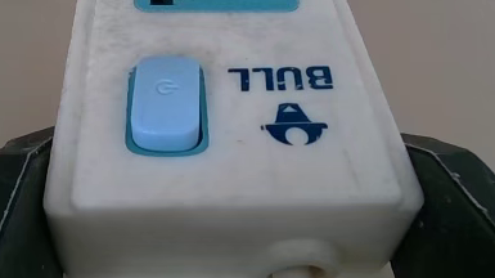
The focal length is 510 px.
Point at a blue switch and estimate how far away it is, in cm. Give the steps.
Location: (165, 111)
Edge pixels: (131, 104), (199, 104)
Span in pixels = 199 - 131 = 68 px
Real span ~ 1.0 cm
Distance = focal length * real span / span in pixels = 510 * 1.0 / 68 = 7.5 cm
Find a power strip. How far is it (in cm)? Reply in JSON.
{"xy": [228, 147], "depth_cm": 7.6}
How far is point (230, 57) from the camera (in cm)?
8.8
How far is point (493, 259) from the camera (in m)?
0.06
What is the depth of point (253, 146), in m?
0.08
